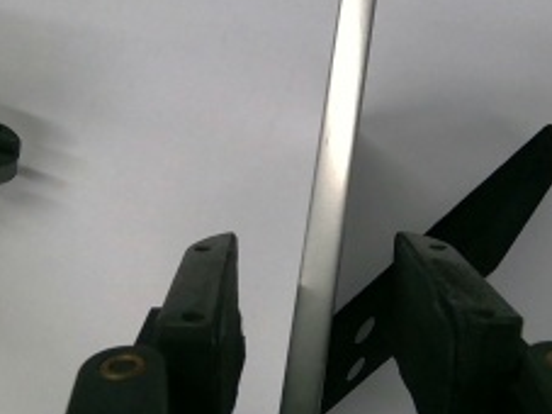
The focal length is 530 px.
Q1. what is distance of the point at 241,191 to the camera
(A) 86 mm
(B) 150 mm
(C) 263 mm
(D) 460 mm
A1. C

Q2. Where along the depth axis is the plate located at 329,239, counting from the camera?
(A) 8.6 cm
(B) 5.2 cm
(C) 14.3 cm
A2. A

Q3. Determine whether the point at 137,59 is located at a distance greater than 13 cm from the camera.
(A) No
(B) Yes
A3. B

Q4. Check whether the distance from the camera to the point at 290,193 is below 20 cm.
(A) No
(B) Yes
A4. A

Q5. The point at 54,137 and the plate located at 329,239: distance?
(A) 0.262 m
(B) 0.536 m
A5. A

